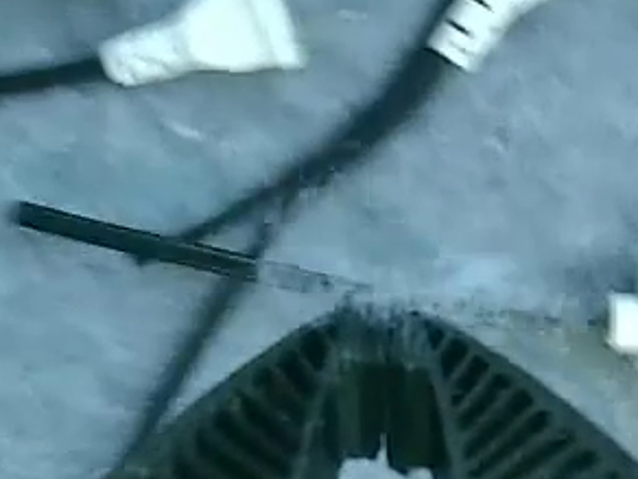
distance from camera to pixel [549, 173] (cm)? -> Roughly 21.9 centimeters.
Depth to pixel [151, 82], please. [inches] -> It's roughly 8.8 inches from the lens.
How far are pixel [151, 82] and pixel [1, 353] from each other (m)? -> Roughly 0.068 meters in a straight line.
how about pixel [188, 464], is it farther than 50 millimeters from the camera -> Yes
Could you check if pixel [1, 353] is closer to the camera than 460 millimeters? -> Yes
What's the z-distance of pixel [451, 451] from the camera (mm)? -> Around 104 millimeters.
